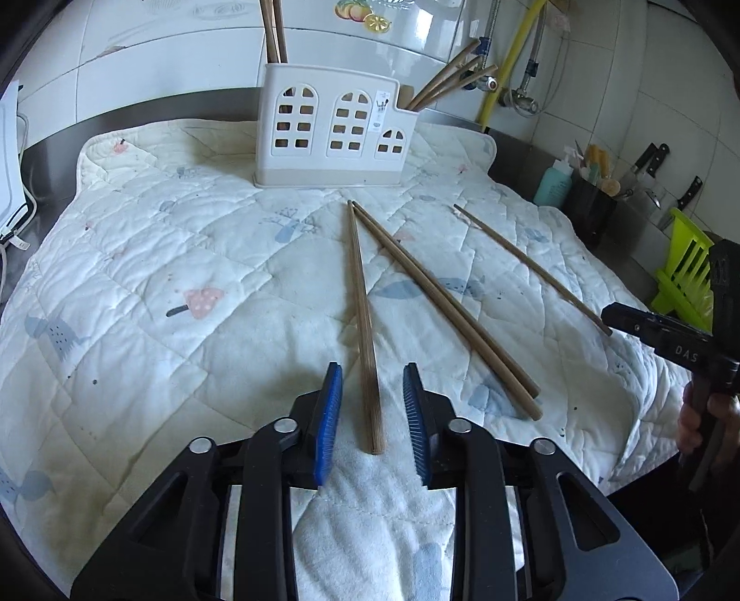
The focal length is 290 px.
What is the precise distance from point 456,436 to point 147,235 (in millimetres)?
264

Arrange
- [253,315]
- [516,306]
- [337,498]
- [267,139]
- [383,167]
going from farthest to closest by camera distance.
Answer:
[383,167] → [267,139] → [516,306] → [253,315] → [337,498]

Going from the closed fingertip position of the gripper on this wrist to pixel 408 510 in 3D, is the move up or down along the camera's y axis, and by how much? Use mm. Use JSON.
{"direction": "down", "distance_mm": 51}

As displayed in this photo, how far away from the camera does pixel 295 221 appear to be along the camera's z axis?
0.780 feet

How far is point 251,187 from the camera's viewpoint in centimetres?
27.9

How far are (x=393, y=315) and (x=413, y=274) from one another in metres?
0.05

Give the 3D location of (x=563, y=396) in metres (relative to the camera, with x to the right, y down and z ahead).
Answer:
(0.125, 0.064, 0.148)

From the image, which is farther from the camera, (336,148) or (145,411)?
(336,148)

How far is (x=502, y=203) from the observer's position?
0.42 meters

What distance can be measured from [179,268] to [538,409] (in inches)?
9.69

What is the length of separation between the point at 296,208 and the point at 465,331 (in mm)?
189

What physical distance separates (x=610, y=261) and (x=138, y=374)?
688 millimetres

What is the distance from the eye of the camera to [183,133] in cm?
29.0

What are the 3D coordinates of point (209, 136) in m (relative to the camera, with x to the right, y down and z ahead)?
(-0.236, -0.235, 0.312)

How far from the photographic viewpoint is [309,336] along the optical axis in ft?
0.49

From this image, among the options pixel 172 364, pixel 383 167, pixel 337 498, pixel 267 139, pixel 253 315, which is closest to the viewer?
pixel 337 498

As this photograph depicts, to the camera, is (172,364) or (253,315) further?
(253,315)

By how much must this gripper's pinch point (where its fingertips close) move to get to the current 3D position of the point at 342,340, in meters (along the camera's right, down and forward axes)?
(-0.016, -0.012, 0.022)

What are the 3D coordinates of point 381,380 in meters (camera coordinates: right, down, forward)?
(0.004, 0.041, 0.139)

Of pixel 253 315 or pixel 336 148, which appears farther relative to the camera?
pixel 336 148

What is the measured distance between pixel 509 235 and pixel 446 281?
168 millimetres

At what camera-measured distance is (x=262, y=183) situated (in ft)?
0.94

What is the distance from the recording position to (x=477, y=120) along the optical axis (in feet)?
1.64

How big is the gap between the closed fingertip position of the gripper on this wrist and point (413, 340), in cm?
4.2

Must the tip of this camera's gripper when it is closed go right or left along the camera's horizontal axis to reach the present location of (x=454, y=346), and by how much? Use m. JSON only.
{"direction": "right", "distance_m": 0.050}

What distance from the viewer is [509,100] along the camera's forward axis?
0.46m

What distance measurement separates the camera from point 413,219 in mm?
289
